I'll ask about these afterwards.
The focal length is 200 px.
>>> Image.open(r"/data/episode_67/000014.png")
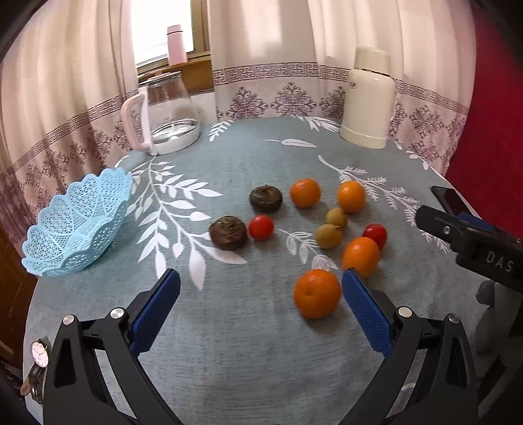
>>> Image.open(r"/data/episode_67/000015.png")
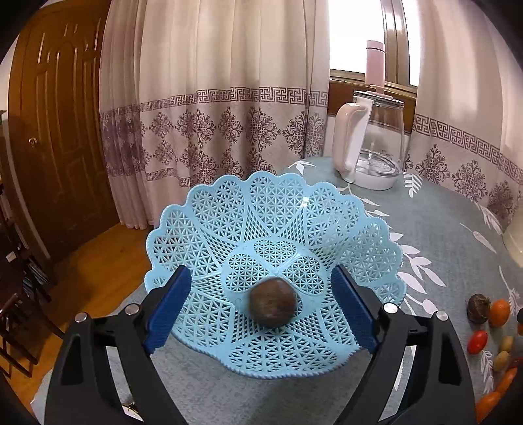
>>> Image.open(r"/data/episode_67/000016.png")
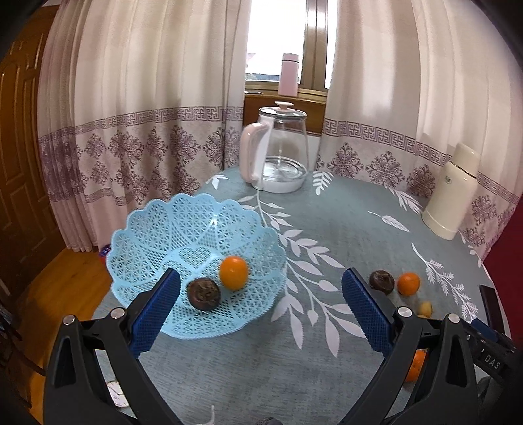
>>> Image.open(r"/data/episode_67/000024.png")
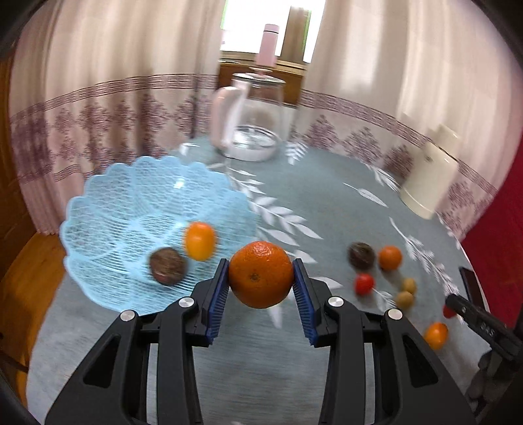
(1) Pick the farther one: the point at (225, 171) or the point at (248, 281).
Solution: the point at (225, 171)
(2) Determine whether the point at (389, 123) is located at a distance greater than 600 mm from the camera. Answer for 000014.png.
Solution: no
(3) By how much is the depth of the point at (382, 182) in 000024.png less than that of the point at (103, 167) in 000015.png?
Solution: 693 mm
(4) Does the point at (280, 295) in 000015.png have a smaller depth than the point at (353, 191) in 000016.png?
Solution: yes
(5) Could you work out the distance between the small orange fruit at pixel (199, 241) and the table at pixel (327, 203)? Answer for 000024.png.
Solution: 250 mm
